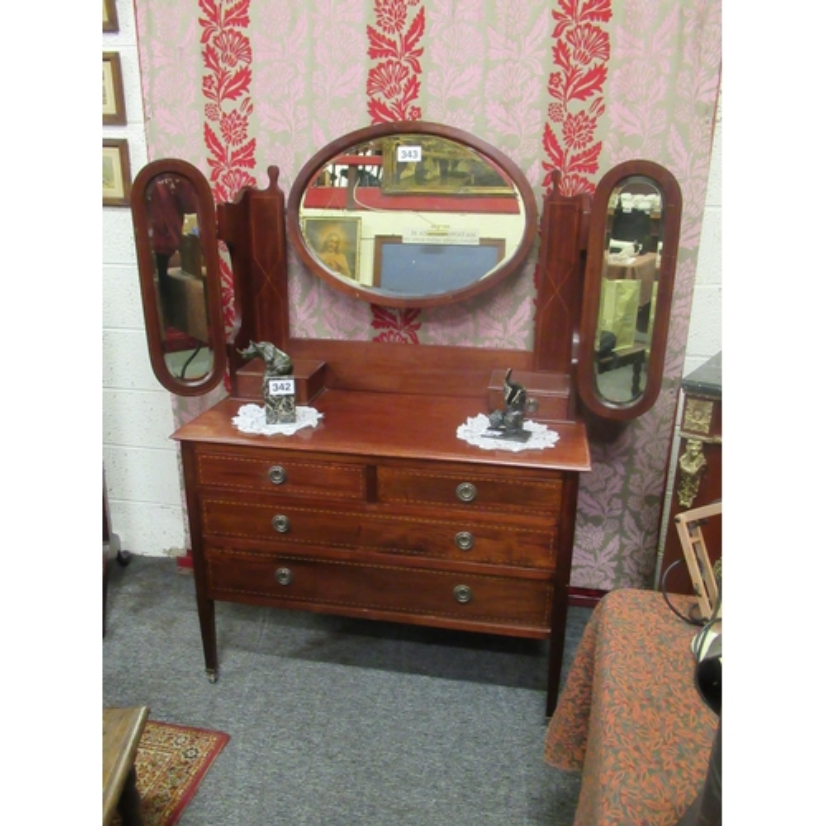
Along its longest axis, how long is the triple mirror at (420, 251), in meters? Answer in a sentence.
The estimate for the length of the triple mirror at (420, 251) is 1.45 meters.
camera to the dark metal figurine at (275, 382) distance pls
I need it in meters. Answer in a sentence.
The depth at the dark metal figurine at (275, 382) is 2.45 meters.
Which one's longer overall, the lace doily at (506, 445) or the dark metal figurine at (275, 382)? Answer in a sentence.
Setting the lace doily at (506, 445) against the dark metal figurine at (275, 382), the bigger one is the lace doily.
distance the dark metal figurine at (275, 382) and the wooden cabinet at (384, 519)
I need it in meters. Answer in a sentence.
The distance from the dark metal figurine at (275, 382) to the wooden cabinet at (384, 519) is 0.45 meters.
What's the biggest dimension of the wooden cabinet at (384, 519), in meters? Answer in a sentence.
The longest visible dimension of the wooden cabinet at (384, 519) is 0.99 meters.
